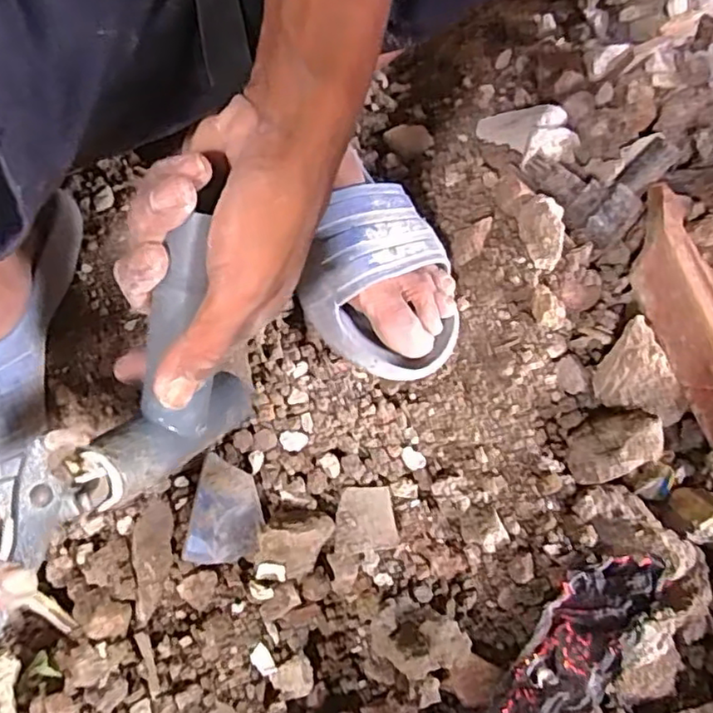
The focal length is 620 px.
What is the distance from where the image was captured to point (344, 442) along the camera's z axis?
413 mm

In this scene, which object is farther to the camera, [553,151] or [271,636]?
[553,151]

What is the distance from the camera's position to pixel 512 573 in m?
0.37

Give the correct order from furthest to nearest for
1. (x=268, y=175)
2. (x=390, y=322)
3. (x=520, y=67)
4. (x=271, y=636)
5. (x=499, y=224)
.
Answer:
(x=520, y=67), (x=499, y=224), (x=390, y=322), (x=271, y=636), (x=268, y=175)

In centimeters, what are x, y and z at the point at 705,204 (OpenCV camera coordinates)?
(24.5, -10.7, 43.7)

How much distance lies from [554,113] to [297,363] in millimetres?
285

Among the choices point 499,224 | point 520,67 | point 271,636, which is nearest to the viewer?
point 271,636

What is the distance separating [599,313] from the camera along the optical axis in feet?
1.45

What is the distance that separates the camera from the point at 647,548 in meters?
0.36

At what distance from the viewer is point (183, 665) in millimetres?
350

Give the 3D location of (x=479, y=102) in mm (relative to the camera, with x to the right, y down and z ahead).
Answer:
(110, -228, 559)

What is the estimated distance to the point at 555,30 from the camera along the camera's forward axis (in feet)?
1.79

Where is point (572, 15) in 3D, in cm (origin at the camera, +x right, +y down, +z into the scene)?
(18.7, -29.5, 53.7)

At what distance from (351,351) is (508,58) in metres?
0.35

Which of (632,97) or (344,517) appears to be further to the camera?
(632,97)

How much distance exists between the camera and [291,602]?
363 mm

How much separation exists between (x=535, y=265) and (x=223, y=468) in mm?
252

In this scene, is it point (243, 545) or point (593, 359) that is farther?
point (593, 359)

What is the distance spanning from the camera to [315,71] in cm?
25.2

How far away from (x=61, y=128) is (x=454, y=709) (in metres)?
0.36

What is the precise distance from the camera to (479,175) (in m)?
0.51

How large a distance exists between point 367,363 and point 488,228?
143mm

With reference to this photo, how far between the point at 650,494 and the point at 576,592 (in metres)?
0.08
